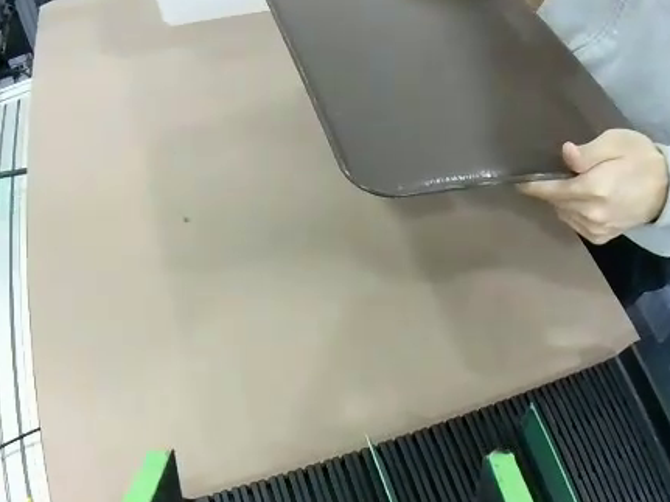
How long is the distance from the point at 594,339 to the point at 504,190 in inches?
8.00

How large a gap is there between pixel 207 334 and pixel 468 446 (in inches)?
10.22

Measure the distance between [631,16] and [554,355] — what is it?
1.211 feet

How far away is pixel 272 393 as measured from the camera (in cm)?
48.1

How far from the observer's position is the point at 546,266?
0.572 m

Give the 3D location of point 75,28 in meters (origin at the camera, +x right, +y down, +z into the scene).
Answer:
(-0.425, -0.381, 0.810)

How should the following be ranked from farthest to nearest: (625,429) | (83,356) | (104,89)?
(104,89) > (83,356) > (625,429)

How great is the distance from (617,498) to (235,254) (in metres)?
0.438

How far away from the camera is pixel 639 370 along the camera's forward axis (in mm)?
462

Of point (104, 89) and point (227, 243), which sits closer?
point (227, 243)

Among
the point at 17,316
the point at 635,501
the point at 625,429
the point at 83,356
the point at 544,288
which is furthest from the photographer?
the point at 17,316

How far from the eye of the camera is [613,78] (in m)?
0.544

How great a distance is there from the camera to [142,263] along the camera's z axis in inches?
21.90

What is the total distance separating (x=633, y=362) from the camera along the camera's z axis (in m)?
0.468

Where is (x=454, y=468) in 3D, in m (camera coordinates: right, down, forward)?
(0.101, 0.179, 0.431)

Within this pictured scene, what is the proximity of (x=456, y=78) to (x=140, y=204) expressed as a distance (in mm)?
363

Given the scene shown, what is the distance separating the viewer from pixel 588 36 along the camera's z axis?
0.553m

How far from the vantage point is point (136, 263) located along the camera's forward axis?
55.6 cm

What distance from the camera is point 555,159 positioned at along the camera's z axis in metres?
0.417

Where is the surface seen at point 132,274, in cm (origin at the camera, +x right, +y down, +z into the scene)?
(-20.8, 2.1, 54.8)

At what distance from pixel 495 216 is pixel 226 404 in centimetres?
35.2

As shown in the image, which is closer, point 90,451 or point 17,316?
point 90,451

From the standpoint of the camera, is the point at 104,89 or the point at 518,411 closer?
the point at 518,411
